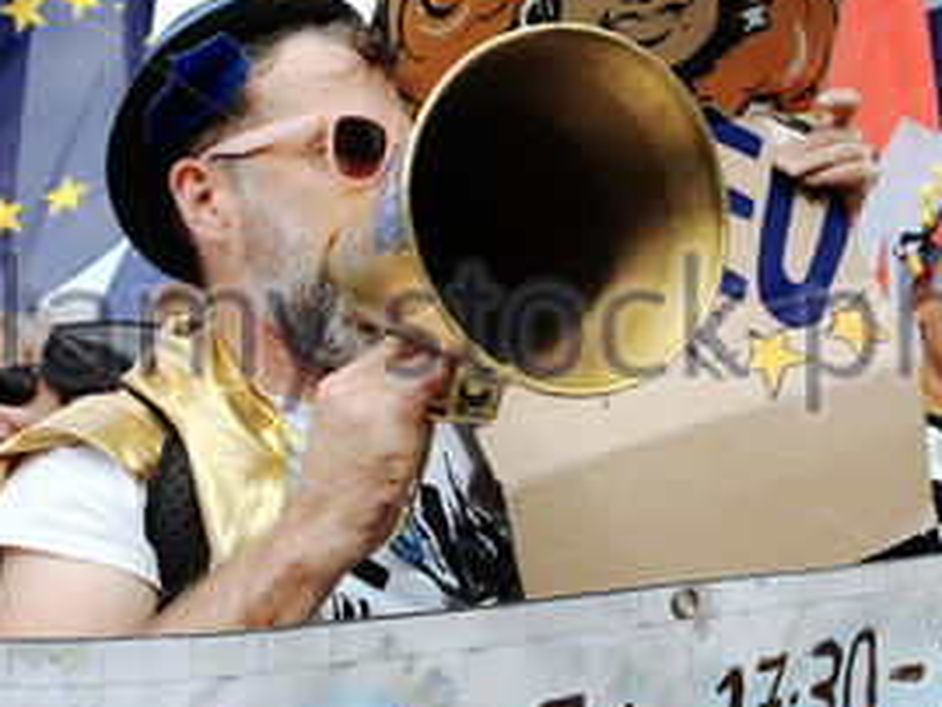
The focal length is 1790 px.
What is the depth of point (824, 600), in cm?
159.6
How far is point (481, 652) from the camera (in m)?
1.42
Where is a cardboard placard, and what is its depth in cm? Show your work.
Pixel: (733, 421)
Opposite edges: (534, 596), (877, 288)
Apparent size = sqrt((877 - 534)**2 + (596 - 288)**2) = 461 px
Actual size ~ 44.1 cm
Distance from the camera = focal length * actual size / apparent size = 1790 * 44.1 / 461 = 171.2 cm
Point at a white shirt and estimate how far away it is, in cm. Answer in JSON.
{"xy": [379, 586], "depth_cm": 163.4}
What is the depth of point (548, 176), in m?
1.57
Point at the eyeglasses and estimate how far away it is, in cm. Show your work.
Pixel: (341, 145)
Opposite edges: (201, 155), (390, 148)
Apparent size = sqrt((390 - 201)**2 + (155 - 148)**2) = 189 px
Actual size ~ 17.8 cm
Distance from the camera = focal length * actual size / apparent size = 1790 * 17.8 / 189 = 168.6 cm
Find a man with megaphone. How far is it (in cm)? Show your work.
Pixel: (267, 362)
Opposite edges: (120, 635), (386, 54)
Apparent size = sqrt((386 - 120)**2 + (635 - 54)**2) = 639 px
Actual size ~ 58.7 cm
Distance from the camera = focal length * actual size / apparent size = 1790 * 58.7 / 639 = 164.4 cm
